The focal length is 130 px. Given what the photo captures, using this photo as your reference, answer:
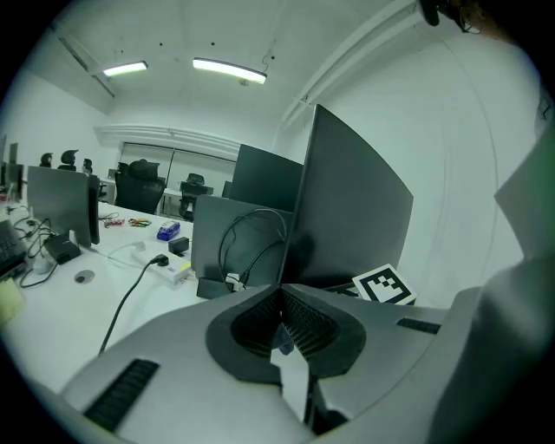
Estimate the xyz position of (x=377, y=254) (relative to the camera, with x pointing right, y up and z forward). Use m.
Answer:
(0.310, -0.105, 0.346)

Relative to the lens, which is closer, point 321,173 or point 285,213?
point 321,173

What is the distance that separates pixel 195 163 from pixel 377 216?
3721 mm

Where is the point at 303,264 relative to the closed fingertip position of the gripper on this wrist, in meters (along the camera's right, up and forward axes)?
(0.036, -0.024, 0.116)

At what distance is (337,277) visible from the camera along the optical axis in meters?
0.280

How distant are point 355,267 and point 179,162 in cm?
393.9

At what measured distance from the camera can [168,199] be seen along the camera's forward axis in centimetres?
274.7

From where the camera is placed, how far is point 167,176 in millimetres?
2647

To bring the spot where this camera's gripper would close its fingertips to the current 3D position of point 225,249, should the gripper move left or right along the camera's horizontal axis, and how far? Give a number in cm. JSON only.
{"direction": "left", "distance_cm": 14.1}

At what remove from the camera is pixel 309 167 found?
19.4 cm

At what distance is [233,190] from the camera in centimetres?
44.6

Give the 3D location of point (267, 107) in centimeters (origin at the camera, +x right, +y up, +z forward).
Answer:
(-25.7, 266.0, 250.8)

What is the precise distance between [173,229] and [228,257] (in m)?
0.465

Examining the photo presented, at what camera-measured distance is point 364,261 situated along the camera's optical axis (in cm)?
31.8

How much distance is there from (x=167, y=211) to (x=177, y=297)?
368.6cm

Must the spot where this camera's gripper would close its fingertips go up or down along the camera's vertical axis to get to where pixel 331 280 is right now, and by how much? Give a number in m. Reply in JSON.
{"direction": "down", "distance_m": 0.083}

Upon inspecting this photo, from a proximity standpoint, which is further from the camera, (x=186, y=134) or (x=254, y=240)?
(x=186, y=134)

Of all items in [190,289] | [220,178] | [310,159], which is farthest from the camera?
[220,178]

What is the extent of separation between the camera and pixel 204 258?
30.2 cm

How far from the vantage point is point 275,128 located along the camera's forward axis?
2.829 metres

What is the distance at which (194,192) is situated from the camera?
86.70 inches

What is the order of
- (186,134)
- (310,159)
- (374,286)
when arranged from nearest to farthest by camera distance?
(374,286) → (310,159) → (186,134)

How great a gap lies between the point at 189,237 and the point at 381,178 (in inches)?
32.78

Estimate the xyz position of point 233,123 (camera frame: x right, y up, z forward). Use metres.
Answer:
(-1.046, 2.282, 2.560)

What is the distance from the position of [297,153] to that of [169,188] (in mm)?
3104

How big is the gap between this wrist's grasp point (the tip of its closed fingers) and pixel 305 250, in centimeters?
11.8
